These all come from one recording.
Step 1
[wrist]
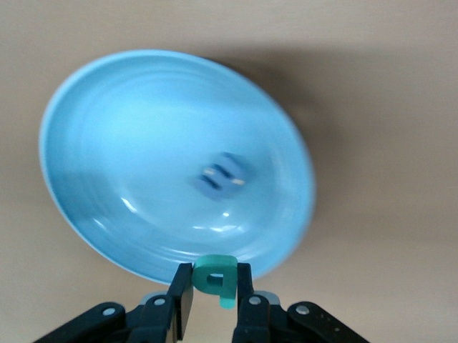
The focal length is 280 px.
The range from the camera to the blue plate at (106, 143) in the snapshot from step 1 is 21 centimetres.
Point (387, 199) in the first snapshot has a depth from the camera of 21 centimetres.
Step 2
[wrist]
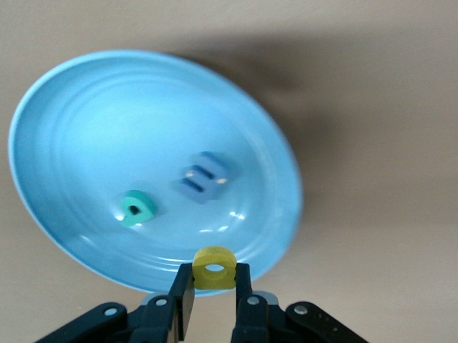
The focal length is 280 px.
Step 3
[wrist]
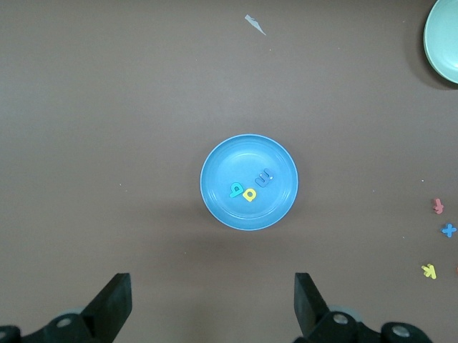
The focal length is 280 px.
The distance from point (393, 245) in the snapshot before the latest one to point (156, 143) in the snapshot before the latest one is 20 centimetres.
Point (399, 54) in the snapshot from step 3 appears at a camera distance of 55 centimetres.
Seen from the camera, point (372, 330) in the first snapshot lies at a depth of 29 centimetres.
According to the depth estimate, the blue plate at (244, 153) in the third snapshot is 57 centimetres from the camera.
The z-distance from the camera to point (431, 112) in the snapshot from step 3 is 57 centimetres.
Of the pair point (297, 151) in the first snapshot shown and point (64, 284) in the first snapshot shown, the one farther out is point (64, 284) in the first snapshot shown.
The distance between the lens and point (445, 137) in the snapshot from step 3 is 57 centimetres.
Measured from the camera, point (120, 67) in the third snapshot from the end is 17 centimetres away.
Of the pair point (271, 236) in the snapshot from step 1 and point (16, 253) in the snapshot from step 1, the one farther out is point (16, 253) in the snapshot from step 1.
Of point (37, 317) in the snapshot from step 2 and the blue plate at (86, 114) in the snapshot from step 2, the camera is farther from point (37, 317) in the snapshot from step 2.
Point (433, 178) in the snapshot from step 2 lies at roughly 19 centimetres from the camera.
